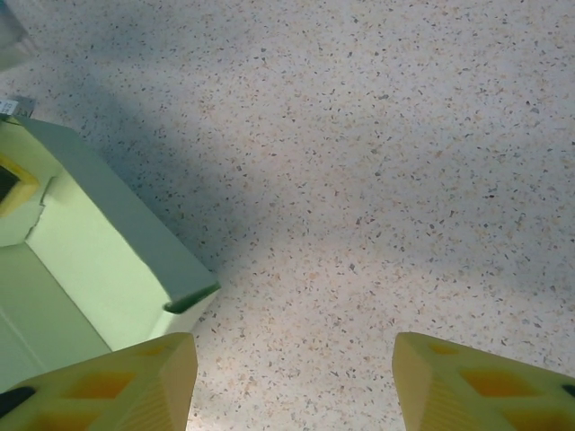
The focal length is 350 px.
<question>In which direction, left or right, would the box near (99, 280) need to slide to be horizontally centred in this wrist-camera image?</question>
<answer>right</answer>
<question>In the image, is the small white tag near (13, 103) up or down from the box near (99, 280)?</question>
<answer>up</answer>
<question>Would a leftward move of the gripper carry it toward the small white tag near (13, 103)?</question>
<answer>yes</answer>
